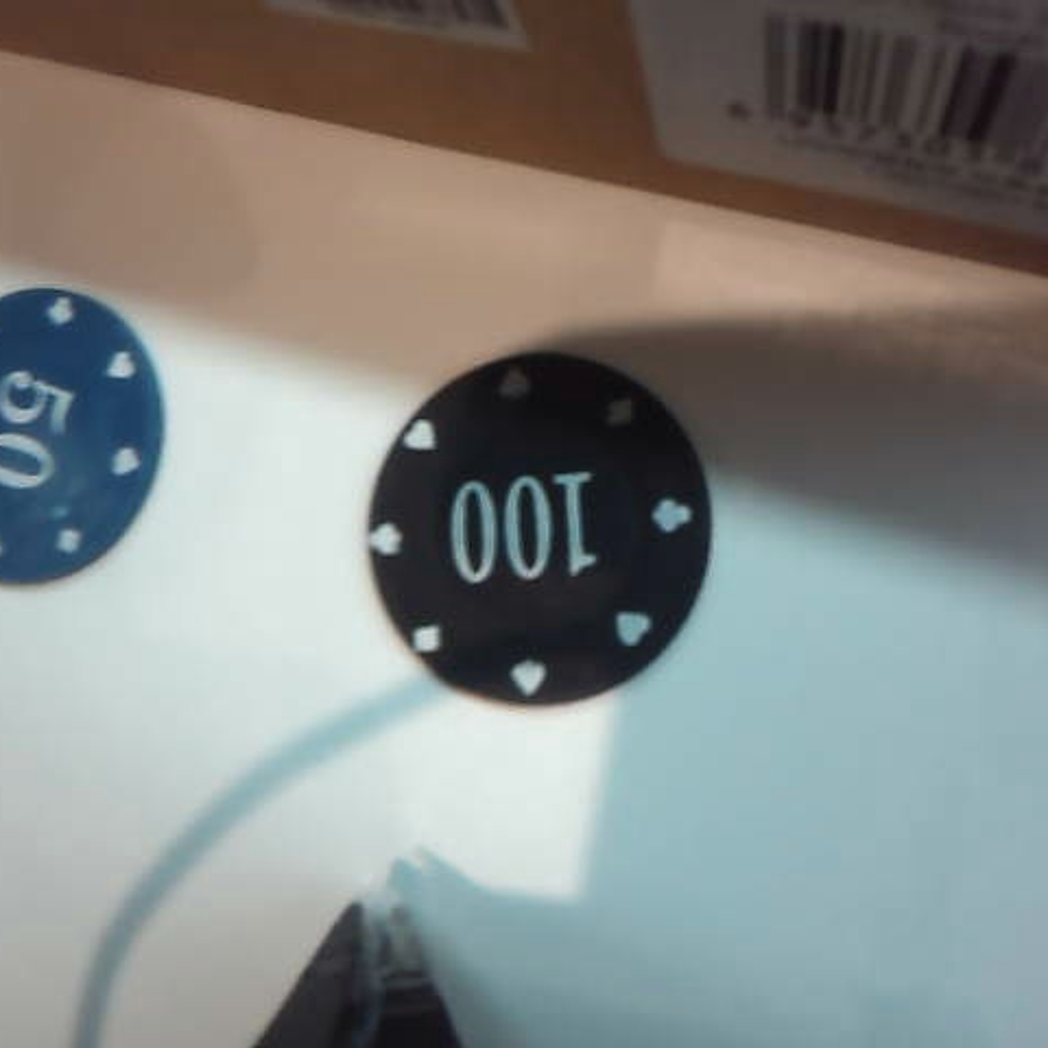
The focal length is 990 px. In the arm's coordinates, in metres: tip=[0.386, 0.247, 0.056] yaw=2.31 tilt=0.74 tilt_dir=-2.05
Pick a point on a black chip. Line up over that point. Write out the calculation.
Black chip: at (542, 527)
Spot straight below the gripper: (431, 874)
Offset right in the picture ~ 0.012 m
Offset up in the picture ~ 0.039 m
Picture right, in the arm's axes = (cos(yaw), sin(yaw)) = (cos(2.31), sin(2.31)) = (-0.674, 0.739)
Picture up, in the arm's axes = (-sin(yaw), cos(yaw)) = (-0.739, -0.674)
Move = offset right * picture right + offset up * picture up = 0.012 * (-0.674, 0.739) + 0.039 * (-0.739, -0.674) = (-0.037, -0.017) m
Target = tip + move = (0.386, 0.247) + (-0.037, -0.017) = (0.349, 0.230) m
Distance to move = sqrt((-0.037)**2 + (-0.017)**2) = 0.041 m
Lined up before the move (within 0.02 m)? 0.041 >= 0.02, so no
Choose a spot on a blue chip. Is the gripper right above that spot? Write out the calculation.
Blue chip: at (33, 433)
Spot straight below the gripper: (431, 874)
Offset right in the picture ~ -0.055 m
Offset up in the picture ~ 0.052 m
Picture right, in the arm's axes = (cos(yaw), sin(yaw)) = (cos(2.31), sin(2.31)) = (-0.674, 0.739)
Picture up, in the arm's axes = (-sin(yaw), cos(yaw)) = (-0.739, -0.674)
Move = offset right * picture right + offset up * picture up = -0.055 * (-0.674, 0.739) + 0.052 * (-0.739, -0.674) = (-0.001, -0.076) m
Target = tip + move = (0.386, 0.247) + (-0.001, -0.076) = (0.385, 0.171) m
Distance to move = sqrt((-0.001)**2 + (-0.076)**2) = 0.076 m
Lined up (within 0.02 m)? 0.076 >= 0.02, so no
